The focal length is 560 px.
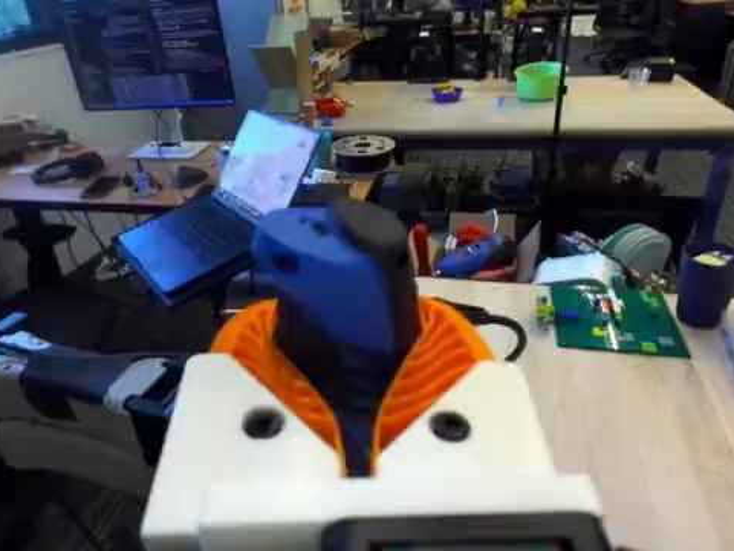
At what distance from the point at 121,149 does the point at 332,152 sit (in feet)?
2.894

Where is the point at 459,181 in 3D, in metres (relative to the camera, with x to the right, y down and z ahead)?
(0.424, -0.436, 2.604)

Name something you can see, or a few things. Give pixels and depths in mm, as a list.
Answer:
- open laptop (228,207): 1217 mm
- dark monitor (142,54): 1782 mm
- long wooden desk (517,104): 2203 mm

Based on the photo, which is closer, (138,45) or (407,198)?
(138,45)

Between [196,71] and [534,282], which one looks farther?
[196,71]

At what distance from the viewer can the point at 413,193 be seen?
221.9cm

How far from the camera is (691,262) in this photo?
72.6cm

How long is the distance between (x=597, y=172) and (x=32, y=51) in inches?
96.75

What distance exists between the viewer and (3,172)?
1.930m

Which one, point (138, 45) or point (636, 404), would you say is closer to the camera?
point (636, 404)

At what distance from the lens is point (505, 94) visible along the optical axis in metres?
2.355

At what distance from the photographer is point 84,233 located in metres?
2.745

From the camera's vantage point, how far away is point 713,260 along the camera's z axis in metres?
0.716

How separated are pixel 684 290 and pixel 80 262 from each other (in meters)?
2.715

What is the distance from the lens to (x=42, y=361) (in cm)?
44.0

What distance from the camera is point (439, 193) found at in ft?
8.135

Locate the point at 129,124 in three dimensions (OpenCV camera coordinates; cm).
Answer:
(-130.3, -82.6, 299.2)

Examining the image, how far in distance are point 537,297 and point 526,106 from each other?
155.7 centimetres
